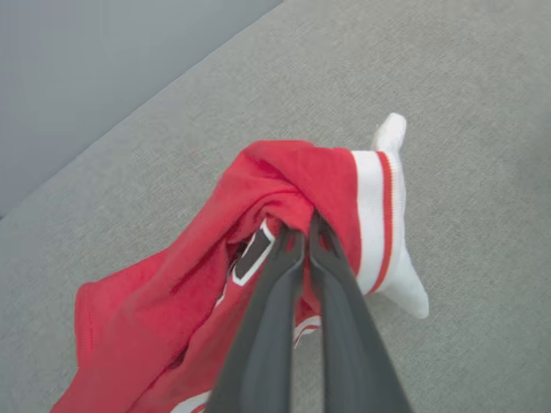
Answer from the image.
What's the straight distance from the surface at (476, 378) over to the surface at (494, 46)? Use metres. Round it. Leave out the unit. 0.34
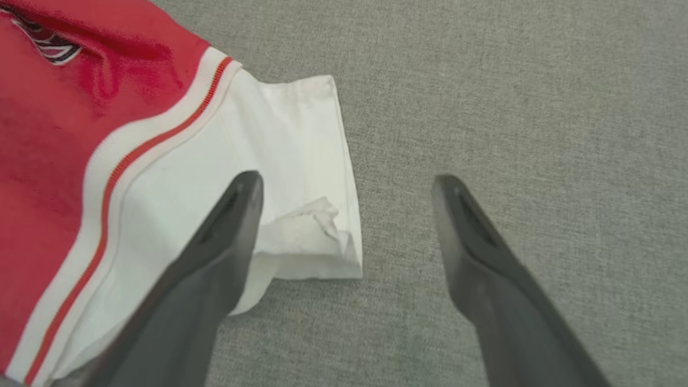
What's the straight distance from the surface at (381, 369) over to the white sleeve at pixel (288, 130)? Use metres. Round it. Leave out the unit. 0.10
